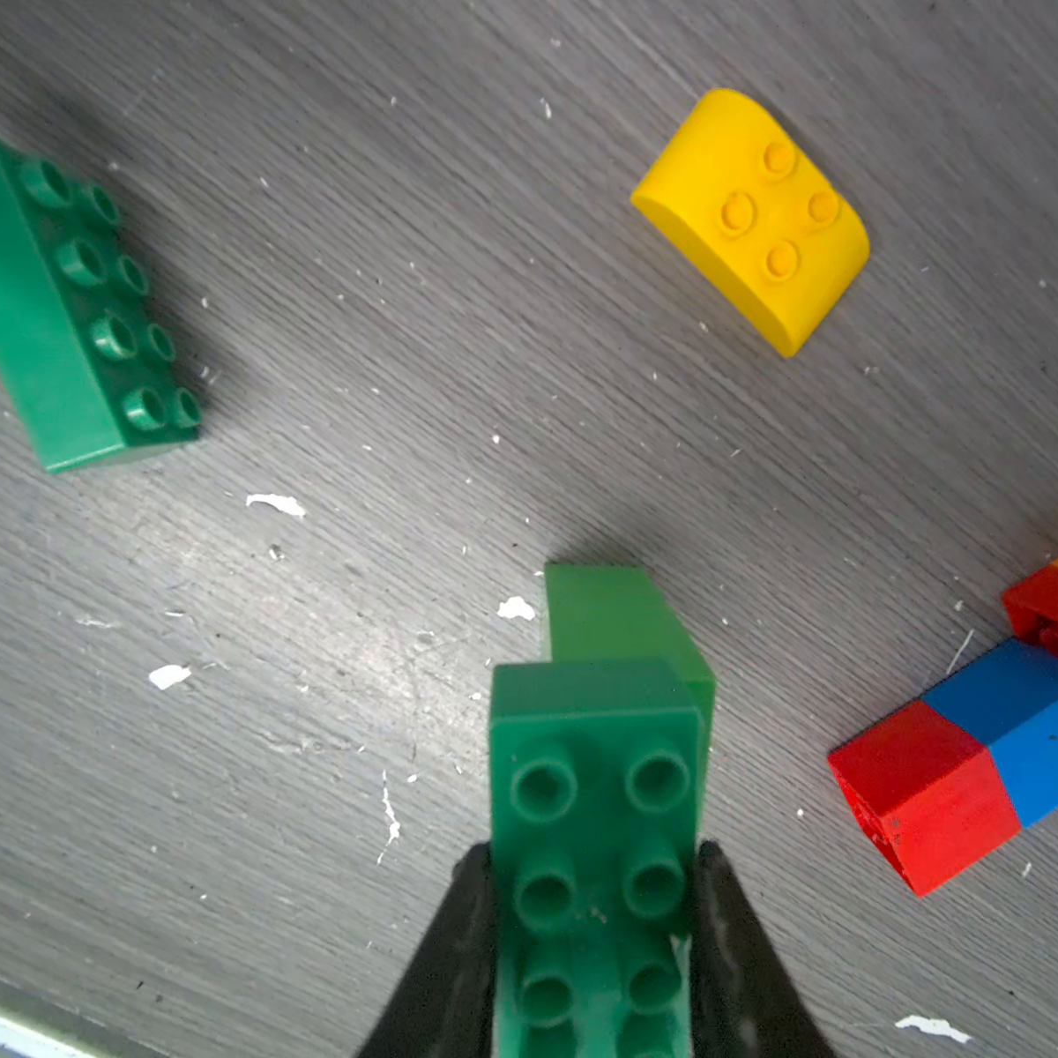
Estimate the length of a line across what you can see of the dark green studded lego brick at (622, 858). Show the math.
Physical size ≈ 2.8 cm
Edge pixels: (491, 858), (693, 858)
Size in the image = 693 − 491 = 202 px
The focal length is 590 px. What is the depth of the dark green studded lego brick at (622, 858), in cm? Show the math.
Distance from the camera = focal length × physical size / size in the image = 590 × 2.8 / 202 = 8.2 cm
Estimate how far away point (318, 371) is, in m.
0.165
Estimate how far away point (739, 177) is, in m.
0.148
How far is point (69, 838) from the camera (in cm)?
18.3
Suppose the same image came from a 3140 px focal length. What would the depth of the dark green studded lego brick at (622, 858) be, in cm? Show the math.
Distance from the camera = focal length × physical size / size in the image = 3140 × 2.8 / 202 = 43.5 cm
